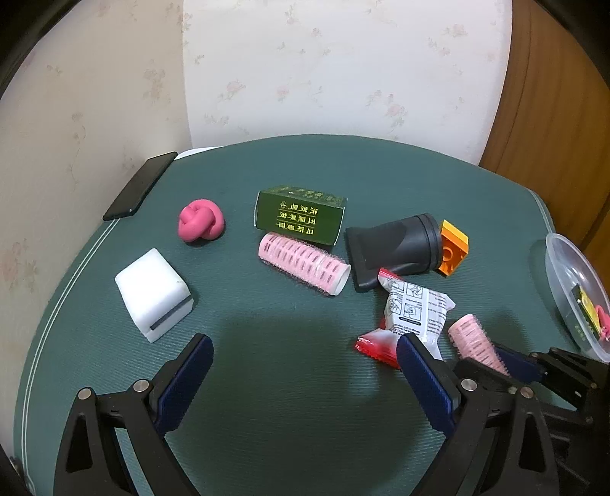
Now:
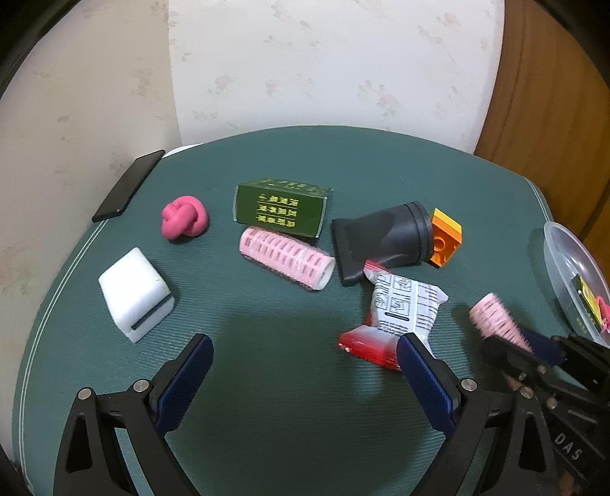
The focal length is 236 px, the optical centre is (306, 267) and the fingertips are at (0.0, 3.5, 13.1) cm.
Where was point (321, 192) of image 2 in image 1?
[338, 202]
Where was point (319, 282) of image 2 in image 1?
[335, 288]
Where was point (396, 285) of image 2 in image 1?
[409, 292]
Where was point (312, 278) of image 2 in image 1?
[329, 284]
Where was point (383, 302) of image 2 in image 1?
[398, 307]
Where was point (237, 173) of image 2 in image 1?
[251, 178]
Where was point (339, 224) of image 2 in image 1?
[352, 232]
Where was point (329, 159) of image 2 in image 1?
[341, 169]
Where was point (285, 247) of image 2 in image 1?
[304, 253]
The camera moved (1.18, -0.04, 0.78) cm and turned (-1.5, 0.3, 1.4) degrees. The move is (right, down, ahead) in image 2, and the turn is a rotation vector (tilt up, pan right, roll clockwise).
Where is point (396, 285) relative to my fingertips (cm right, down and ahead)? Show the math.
Match in image 1: (409, 292)
Lens distortion: too large to triangulate
Depth by eye: about 14.4 cm
Right of the camera: about 5.8 cm
Down from the camera: about 1.2 cm
From the fingertips = (right, down, depth) - fingertips = (5.8, 1.2, 14.4) - (0.0, 3.5, 13.1) = (5.8, -2.3, 1.3) cm
Between the fingers? no
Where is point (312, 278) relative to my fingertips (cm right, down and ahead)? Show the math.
Match in image 1: (329, 284)
Lens distortion: small
With the camera's turn undone = (329, 284) rotated by (1.5, -0.3, -1.4) degrees = (328, 277)
Parallax in x = 328 - 312 = 16 px
Pixels from centre = 328 - 306 = 22 px
Depth = (focal length * move right - pixels from centre * move ahead) / parallax = (236 * 1.18 - 22 * 0.78) / 16 = (278.48 - 17.16) / 16 = 261.32 / 16 = 16.3 cm
Right of the camera = (x - centre x) * depth / focal length = (312 - 306) * 16.3 / 236 = 0.4 cm
Down from the camera = (y - centre y) * depth / focal length = (278 - 267) * 16.3 / 236 = 0.8 cm
From the fingertips = (right, down, depth) - fingertips = (0.4, 0.8, 16.3) - (0.0, 3.5, 13.1) = (0.4, -2.7, 3.2) cm
Between the fingers? no
